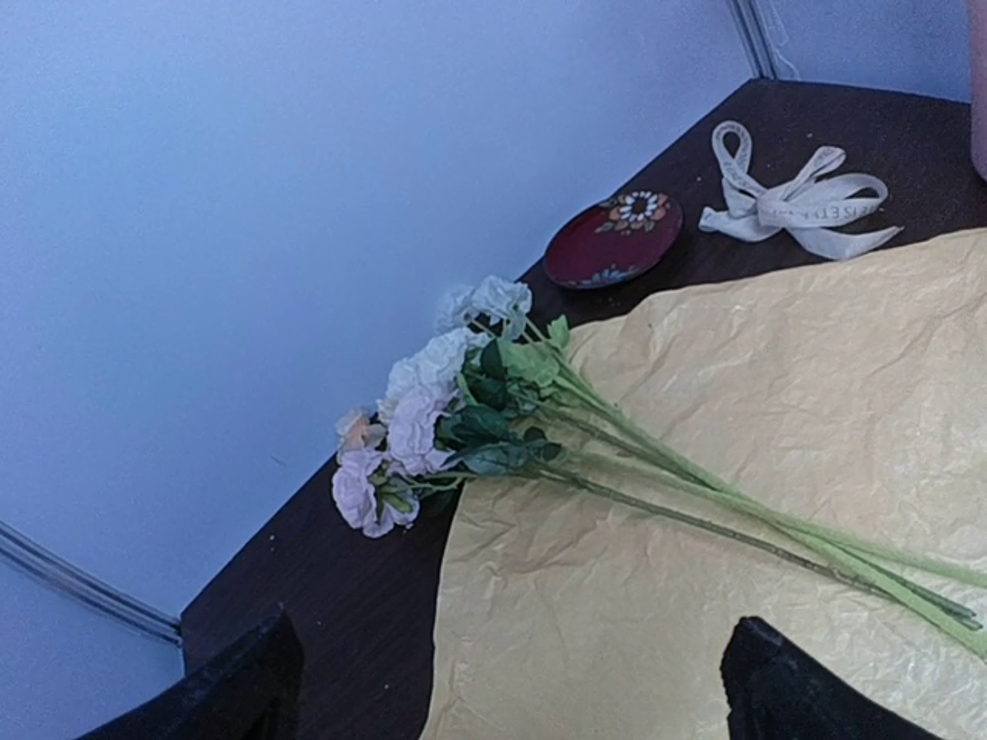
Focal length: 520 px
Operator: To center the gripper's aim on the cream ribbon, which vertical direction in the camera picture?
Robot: up
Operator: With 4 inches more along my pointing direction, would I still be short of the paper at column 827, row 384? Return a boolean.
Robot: true
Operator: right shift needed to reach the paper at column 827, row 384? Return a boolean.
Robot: true
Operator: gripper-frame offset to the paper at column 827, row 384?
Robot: 8.4 inches right, 1.5 inches down and 8.6 inches forward
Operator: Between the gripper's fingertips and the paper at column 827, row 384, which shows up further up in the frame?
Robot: the paper at column 827, row 384
